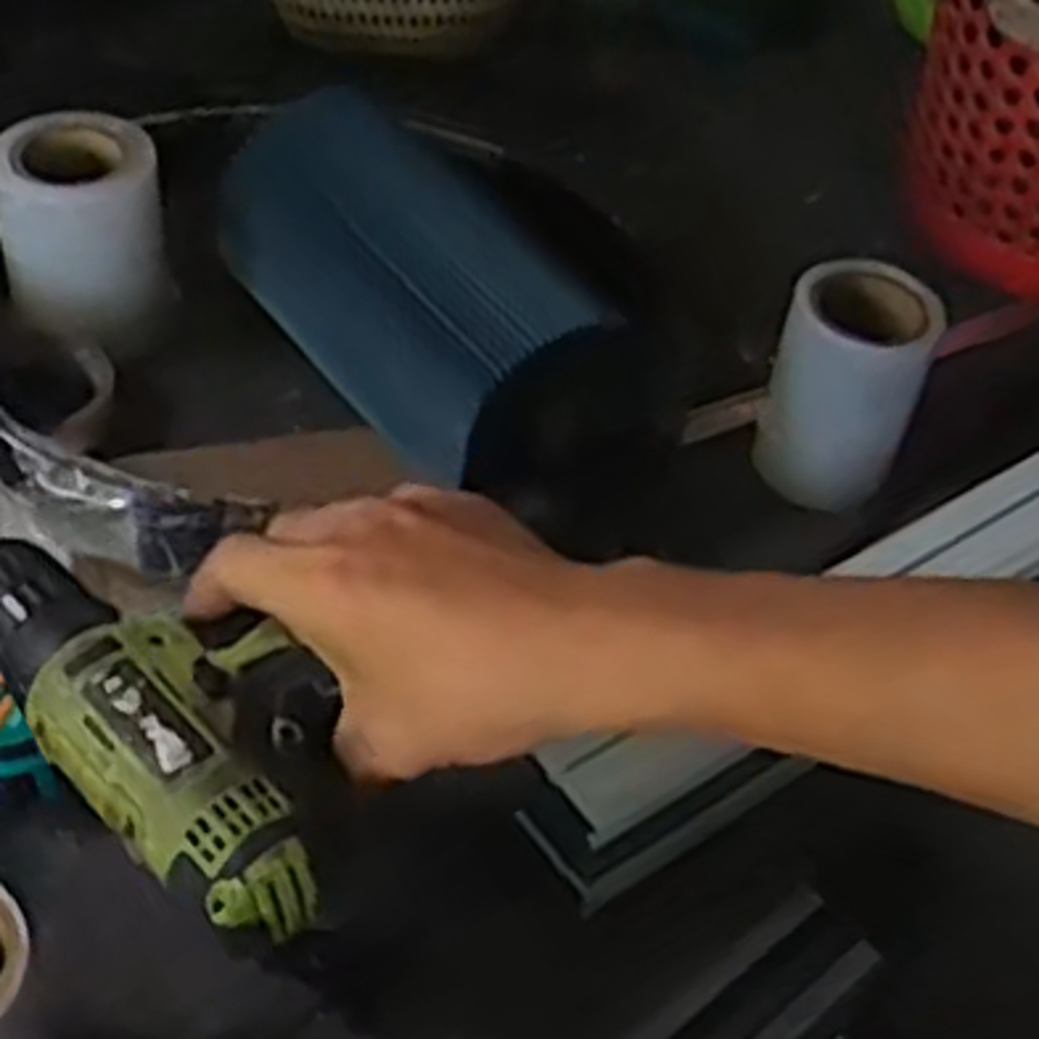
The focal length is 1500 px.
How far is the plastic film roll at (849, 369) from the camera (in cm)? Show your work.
Edges: (889, 263), (795, 505)
True size ~ 12.3 cm
Apparent size = sqrt((889 - 795)**2 + (505 - 263)**2) = 260 px
Depth = focal length * true size / apparent size = 1500 * 12.3 / 260 = 71.0 cm
